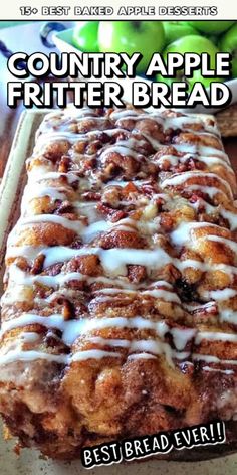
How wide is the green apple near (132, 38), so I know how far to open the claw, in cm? 7 centimeters
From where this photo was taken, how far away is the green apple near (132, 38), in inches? 47 inches
